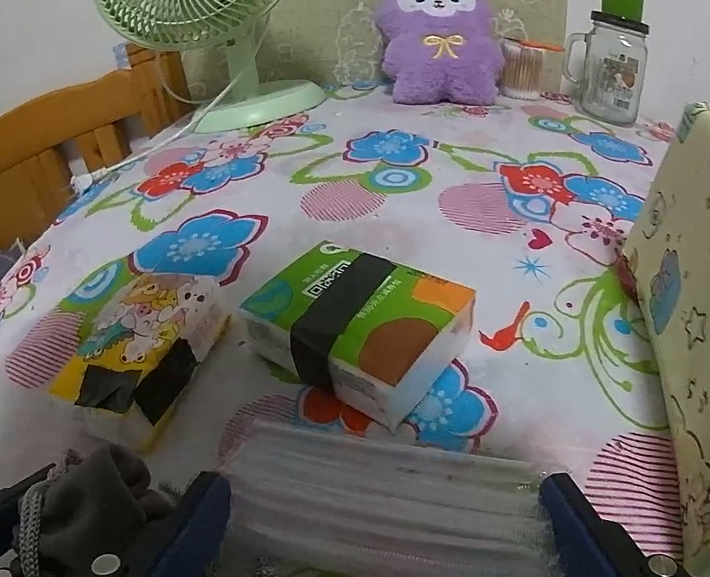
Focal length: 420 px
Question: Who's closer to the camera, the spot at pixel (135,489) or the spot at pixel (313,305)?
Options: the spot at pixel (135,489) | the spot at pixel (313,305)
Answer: the spot at pixel (135,489)

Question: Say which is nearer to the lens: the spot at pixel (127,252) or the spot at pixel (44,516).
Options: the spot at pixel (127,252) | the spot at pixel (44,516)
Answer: the spot at pixel (44,516)

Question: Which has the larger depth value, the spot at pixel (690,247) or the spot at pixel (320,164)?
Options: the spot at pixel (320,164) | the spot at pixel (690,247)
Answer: the spot at pixel (320,164)

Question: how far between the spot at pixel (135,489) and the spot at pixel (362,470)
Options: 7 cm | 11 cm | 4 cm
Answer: 7 cm

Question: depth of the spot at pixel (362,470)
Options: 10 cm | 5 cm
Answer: 10 cm

